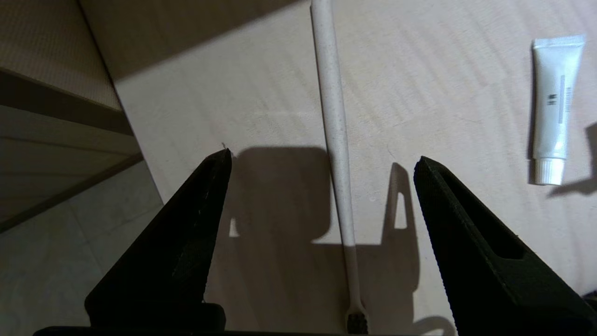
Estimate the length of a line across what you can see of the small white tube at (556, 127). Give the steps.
Physical span ≈ 7.5 cm
Edges: (556, 185), (558, 37)
Span in the image = sqrt((558 - 556)^2 + (185 - 37)^2) = 148 px
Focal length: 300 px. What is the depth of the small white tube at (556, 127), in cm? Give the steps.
Distance = focal length * physical span / span in the image = 300 * 7.5 / 148 = 15.2 cm
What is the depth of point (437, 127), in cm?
15.9
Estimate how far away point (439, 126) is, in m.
0.159
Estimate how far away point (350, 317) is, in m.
0.154
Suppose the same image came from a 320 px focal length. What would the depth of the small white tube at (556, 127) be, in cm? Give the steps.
Distance = focal length * physical span / span in the image = 320 * 7.5 / 148 = 16.2 cm
